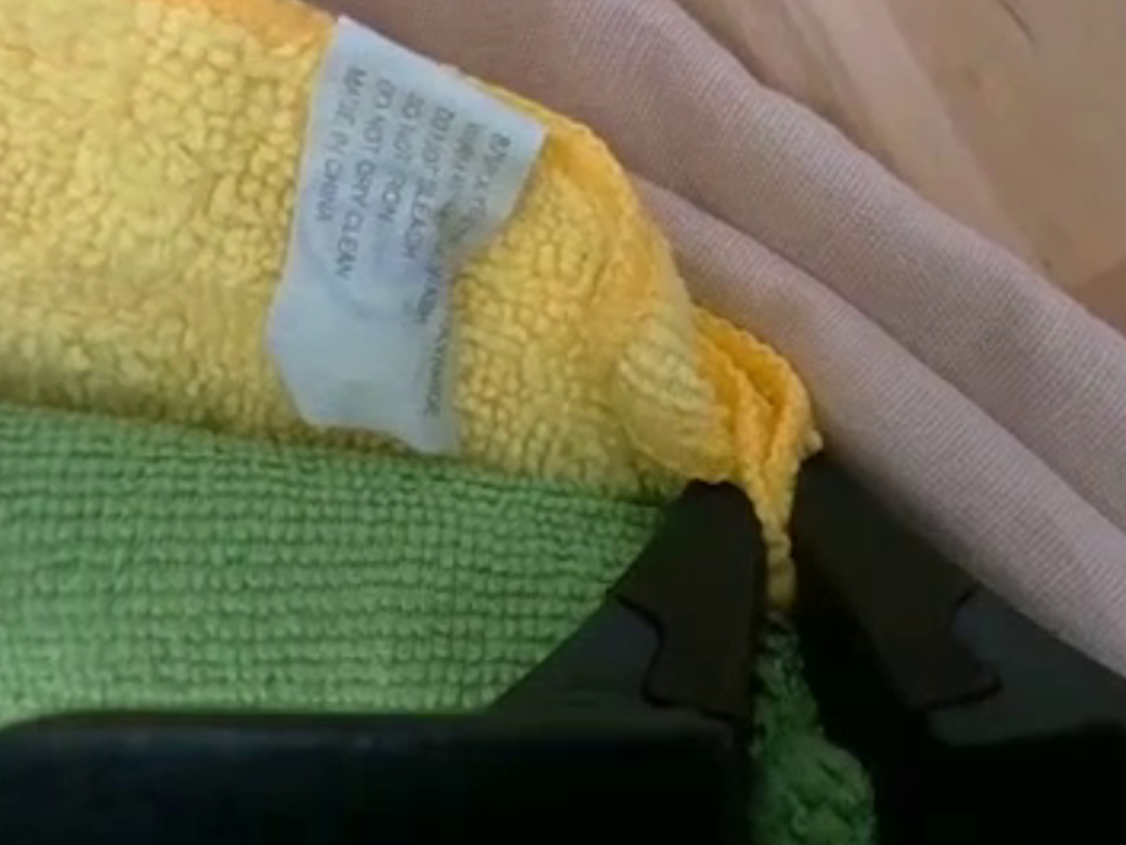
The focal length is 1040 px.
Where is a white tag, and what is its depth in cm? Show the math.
Pixel: (400, 221)
Endpoints: (341, 429), (443, 66)
Apparent size = √((443 − 341)² + (429 − 66)²) = 377 px
Physical size ≈ 3.7 cm
Depth = focal length × physical size ÷ apparent size = 1040 × 3.7 ÷ 377 = 10.2 cm
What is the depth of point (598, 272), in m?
0.098
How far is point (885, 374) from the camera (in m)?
0.103
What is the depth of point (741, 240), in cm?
10.5
